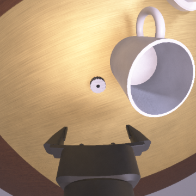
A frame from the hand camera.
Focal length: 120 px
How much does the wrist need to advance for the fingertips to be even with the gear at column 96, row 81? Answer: About 3.9 cm.
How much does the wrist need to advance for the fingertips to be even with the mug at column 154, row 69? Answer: About 5.2 cm.
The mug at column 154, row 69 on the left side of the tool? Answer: No.
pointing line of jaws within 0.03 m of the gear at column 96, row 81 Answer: No.
